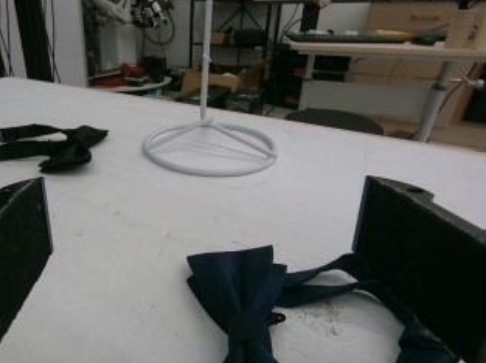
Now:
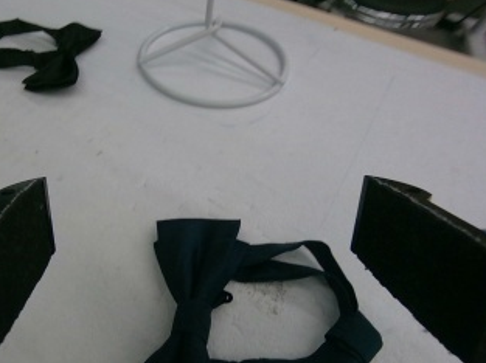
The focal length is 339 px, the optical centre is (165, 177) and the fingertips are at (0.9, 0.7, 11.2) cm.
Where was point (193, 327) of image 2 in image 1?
[254, 334]
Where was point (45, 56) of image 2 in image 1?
[61, 144]
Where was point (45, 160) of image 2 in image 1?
[63, 221]
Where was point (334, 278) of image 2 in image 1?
[384, 297]
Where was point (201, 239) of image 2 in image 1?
[236, 266]
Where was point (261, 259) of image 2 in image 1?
[302, 281]
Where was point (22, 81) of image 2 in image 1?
[38, 165]
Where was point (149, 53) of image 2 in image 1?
[154, 141]
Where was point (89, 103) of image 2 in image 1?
[102, 179]
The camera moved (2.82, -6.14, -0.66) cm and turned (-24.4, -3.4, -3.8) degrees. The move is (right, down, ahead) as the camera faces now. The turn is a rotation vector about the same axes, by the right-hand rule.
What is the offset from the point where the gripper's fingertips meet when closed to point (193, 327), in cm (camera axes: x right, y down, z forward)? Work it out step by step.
Match in image 1: (254, 334)
Lens distortion: small
Without the rotation = (254, 334) rotated by (24.4, 3.4, 3.8) degrees = (261, 186)
Shift in y = 186 − 327 = -141 px
Pixels from centre = 186 − 177 = 9 px
Depth = (focal length × move down − pixels from centre × move ahead) ÷ shift = (339 × (-6.14) − 9 × (-0.66)) ÷ (-141) = (-2081.46 − (-5.94)) ÷ (-141) = -2075.52 ÷ (-141) = 14.7 cm
Right of the camera = (x − centre x) × depth ÷ focal length = (193 − 165) × 14.7 ÷ 339 = 1.2 cm
Down from the camera = (y − centre y) × depth ÷ focal length = (327 − 177) × 14.7 ÷ 339 = 6.5 cm
Offset = (right, down, depth) − fingertips = (1.2, 6.5, 14.7) − (0.9, 0.7, 11.2) = (0.3, 5.8, 3.5) cm
Between the fingers? no
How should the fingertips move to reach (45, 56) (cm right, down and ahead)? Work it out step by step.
Match in image 1: (61, 144)
Lens distortion: small
Without the rotation = (61, 144) rotated by (24.4, 3.4, 3.8) degrees = (77, -24)
Shift in y = -24 − 56 = -80 px
Pixels from centre = -24 − 177 = -201 px
Depth = (focal length × move down − pixels from centre × move ahead) ÷ shift = (339 × (-6.14) − (-201) × (-0.66)) ÷ (-80) = (-2081.46 − 132.66) ÷ (-80) = -2214.12 ÷ (-80) = 27.7 cm
Right of the camera ≈ -9.8 cm
Down from the camera ≈ -10.0 cm
Offset = (right, down, depth) − fingertips = (-9.8, -10.0, 27.7) − (0.9, 0.7, 11.2) = (-10.7, -10.7, 16.5) cm
Between the fingers? no
